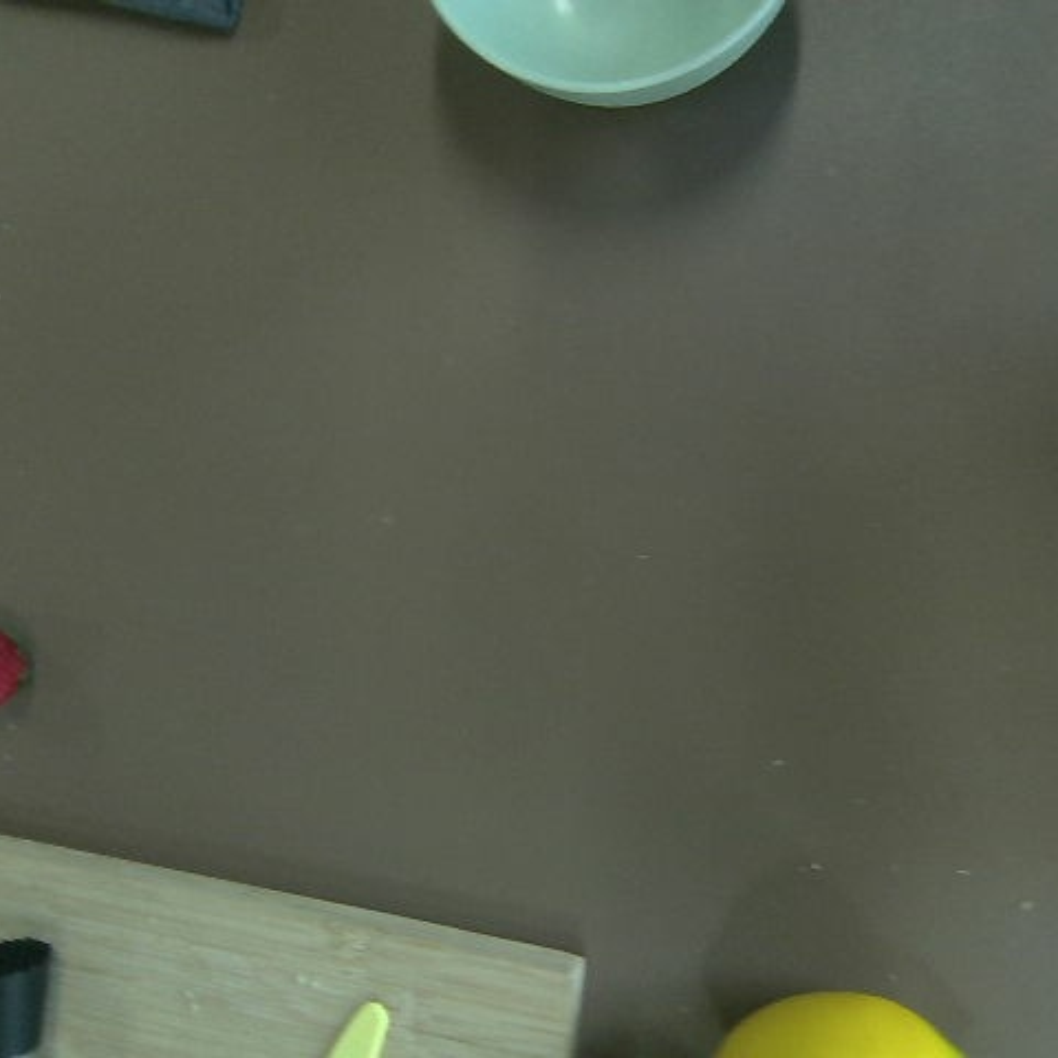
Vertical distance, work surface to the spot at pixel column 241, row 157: 0 mm.
